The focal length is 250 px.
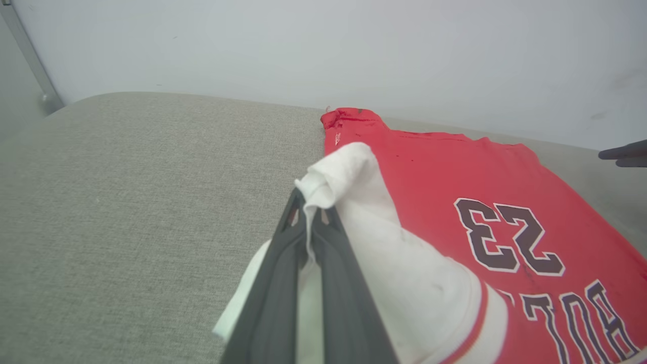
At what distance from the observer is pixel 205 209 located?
22.1 centimetres

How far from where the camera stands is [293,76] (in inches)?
22.25

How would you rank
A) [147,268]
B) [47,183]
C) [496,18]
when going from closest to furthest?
1. [147,268]
2. [47,183]
3. [496,18]

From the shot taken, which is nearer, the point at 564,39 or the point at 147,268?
the point at 147,268

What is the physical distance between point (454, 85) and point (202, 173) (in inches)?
22.72

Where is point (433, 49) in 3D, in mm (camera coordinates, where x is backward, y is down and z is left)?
(-525, -269, -240)

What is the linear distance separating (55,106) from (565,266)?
1.020 metres

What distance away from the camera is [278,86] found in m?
0.580

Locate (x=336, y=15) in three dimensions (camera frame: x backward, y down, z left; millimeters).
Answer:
(-489, -317, -28)

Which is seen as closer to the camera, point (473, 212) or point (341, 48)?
point (473, 212)

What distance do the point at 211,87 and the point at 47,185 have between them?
425 millimetres

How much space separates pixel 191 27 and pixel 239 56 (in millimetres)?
110

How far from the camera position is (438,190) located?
277 millimetres

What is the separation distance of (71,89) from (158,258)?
2.341 ft

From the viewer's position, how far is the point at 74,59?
1.794 ft

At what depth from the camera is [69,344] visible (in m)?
0.137

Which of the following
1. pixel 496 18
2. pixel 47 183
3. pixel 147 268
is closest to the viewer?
pixel 147 268

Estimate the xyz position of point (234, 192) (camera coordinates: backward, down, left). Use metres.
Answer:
(-0.239, 0.017, 0.085)

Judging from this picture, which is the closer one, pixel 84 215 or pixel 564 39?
pixel 84 215

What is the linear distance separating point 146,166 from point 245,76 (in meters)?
0.382

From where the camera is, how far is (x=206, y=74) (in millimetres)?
566

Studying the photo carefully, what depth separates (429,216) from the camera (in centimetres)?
24.6

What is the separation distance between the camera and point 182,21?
19.63 inches
